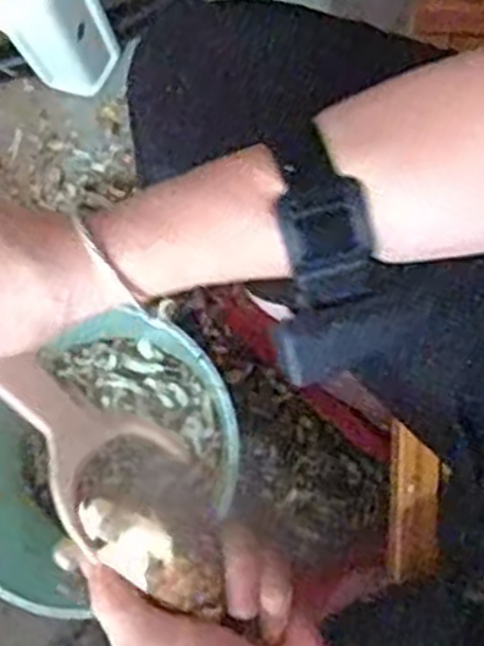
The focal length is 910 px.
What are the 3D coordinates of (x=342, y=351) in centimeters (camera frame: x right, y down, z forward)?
(4.2, 1.1, 38.4)

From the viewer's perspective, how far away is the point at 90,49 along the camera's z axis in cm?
88.6

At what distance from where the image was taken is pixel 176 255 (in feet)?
1.198

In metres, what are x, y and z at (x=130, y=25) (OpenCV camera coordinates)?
(-0.120, -0.321, 0.952)

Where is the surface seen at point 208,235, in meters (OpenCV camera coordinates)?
(-0.014, -0.036, 0.364)

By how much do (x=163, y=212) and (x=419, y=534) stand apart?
11.92 inches

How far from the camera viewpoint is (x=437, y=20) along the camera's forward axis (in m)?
0.598

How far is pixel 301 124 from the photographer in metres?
0.535

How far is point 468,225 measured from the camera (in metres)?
0.369

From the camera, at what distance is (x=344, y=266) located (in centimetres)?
37.9

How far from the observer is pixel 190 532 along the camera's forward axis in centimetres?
38.1

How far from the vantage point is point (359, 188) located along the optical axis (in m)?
0.360

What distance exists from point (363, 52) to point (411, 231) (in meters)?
0.200

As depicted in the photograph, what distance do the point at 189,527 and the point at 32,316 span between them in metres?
0.108

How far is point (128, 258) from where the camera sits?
0.363 m
